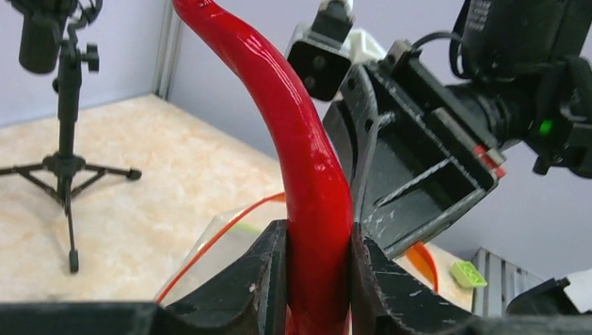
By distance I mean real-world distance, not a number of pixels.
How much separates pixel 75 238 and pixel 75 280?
0.210 feet

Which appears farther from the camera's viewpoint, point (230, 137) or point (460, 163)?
point (230, 137)

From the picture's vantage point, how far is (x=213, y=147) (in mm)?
742

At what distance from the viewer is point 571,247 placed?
0.658m

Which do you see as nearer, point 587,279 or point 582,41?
point 582,41

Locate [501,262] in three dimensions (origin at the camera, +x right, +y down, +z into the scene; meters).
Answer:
(0.370, 0.170, 0.706)

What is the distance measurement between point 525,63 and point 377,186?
0.133 metres

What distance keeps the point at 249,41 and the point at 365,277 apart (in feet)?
0.240

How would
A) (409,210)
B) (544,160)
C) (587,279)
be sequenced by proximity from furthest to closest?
(587,279)
(544,160)
(409,210)

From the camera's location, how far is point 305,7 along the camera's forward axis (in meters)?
0.720

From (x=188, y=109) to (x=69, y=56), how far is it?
0.486 m

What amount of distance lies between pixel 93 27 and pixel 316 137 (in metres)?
0.702

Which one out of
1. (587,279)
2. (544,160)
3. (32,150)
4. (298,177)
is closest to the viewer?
(298,177)

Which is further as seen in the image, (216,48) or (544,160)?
(544,160)

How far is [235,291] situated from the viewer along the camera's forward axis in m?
0.084

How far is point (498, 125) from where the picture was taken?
24.5cm

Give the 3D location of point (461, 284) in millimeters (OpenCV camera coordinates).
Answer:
(255, 180, 606)

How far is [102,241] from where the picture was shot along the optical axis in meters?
0.476

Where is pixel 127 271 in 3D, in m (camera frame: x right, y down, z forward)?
(-0.184, 0.114, 0.449)

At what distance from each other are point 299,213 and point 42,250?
1.390 feet

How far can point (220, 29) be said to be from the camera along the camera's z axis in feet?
0.392

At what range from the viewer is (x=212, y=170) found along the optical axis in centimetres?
67.6

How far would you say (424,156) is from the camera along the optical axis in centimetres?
21.3
